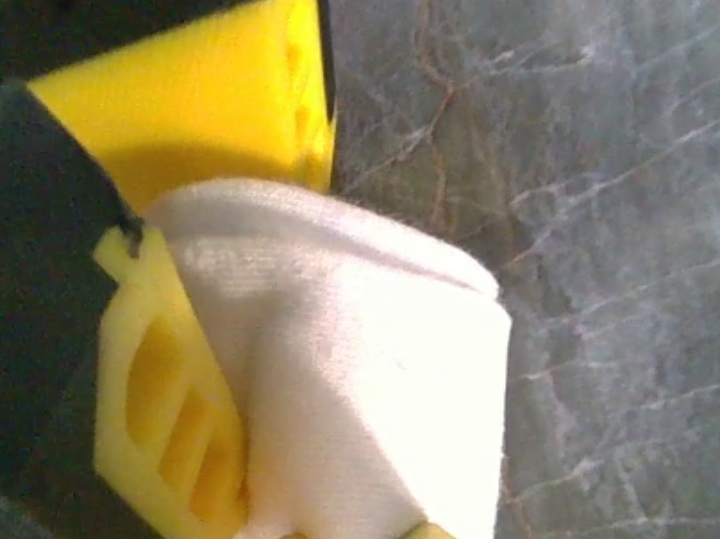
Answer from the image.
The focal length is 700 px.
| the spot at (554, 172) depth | 11.4 cm. |
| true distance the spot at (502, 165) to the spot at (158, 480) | 7.8 cm. |
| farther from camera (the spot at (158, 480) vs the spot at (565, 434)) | The spot at (565, 434). |
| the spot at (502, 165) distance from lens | 11.8 cm. |
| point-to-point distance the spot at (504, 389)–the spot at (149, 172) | 6.5 cm. |
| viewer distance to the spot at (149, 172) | 10.6 cm. |
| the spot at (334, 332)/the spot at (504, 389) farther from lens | The spot at (504, 389). |
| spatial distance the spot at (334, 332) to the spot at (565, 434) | 4.3 cm. |
